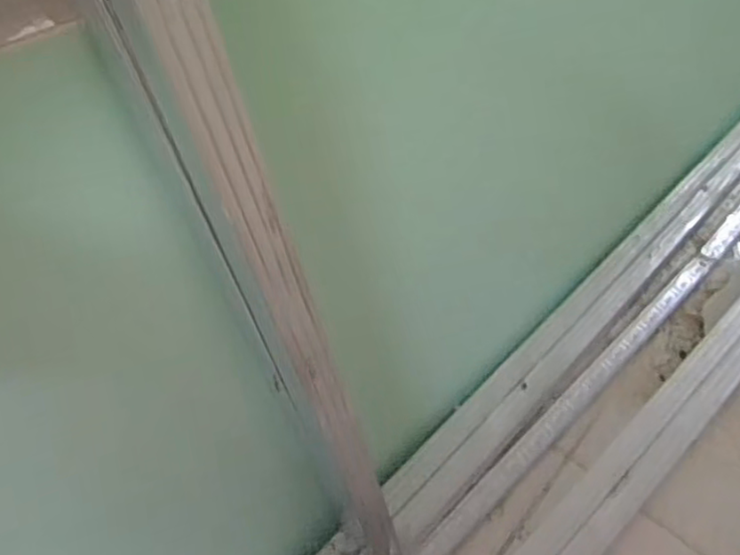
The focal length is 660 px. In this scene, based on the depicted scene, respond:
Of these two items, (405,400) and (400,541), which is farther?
(405,400)

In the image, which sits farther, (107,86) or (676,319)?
(676,319)

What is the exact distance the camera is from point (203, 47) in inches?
11.29

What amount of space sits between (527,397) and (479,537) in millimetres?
179

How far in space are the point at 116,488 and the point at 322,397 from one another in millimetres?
198

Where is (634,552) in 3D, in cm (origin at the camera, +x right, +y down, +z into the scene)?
(29.8, 30.7, 79.0)

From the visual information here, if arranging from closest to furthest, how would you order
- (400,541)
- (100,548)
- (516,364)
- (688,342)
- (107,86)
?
(107,86) → (100,548) → (400,541) → (516,364) → (688,342)

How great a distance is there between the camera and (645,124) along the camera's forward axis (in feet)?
3.954

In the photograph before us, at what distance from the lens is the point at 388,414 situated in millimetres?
796

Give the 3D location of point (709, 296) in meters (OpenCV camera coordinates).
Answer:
(0.521, 0.025, 1.043)

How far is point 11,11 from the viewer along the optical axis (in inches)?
10.99

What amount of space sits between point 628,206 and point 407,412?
0.558 meters

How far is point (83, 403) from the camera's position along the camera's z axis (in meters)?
0.504

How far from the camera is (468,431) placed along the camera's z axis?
84.7 centimetres

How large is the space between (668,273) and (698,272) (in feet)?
0.152

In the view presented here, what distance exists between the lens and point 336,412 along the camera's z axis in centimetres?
50.2

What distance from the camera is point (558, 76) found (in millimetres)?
1123

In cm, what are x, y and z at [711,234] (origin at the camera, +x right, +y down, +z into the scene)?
(57.3, -7.6, 113.3)

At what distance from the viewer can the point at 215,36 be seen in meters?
0.288

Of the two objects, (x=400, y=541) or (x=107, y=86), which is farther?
(x=400, y=541)

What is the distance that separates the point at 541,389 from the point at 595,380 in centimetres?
9.1

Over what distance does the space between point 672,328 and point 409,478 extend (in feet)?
1.605

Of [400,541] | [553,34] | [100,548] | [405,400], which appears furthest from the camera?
[553,34]
